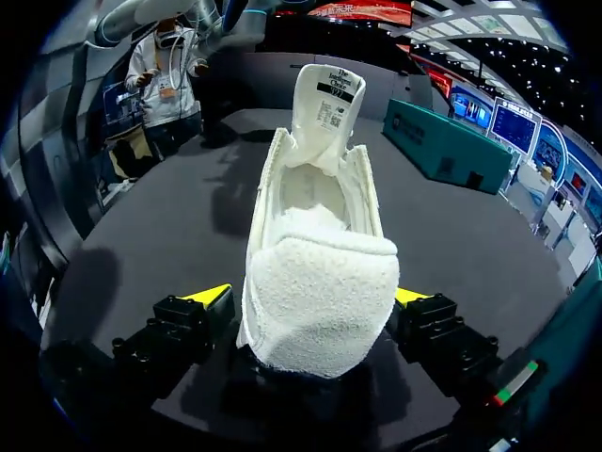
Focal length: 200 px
**Question:** Point (435,88) is how far from the camera? Answer in a sentence.
**Answer:** The distance from the camera to point (435,88) comes out to 1835 mm.

**Question:** Depth of point (174,121) from the viewer? Answer in a sentence.
**Answer:** Along the camera's viewing axis, point (174,121) is 909 mm out.

**Question:** In this image, which is closer: point (378,131) or point (392,120)? Answer in a sentence.
**Answer:** Of point (378,131) and point (392,120), nearest the camera position is point (392,120).

**Question:** Looking at this photo, what's the depth of point (298,62)? Answer in a sentence.
**Answer:** The range from the camera to point (298,62) is 1870 mm.

**Question:** Of point (438,122) and point (145,247), which one is farther from the camera? Answer in a sentence.
**Answer:** Comparing point (438,122) and point (145,247), the more distant object is point (438,122).

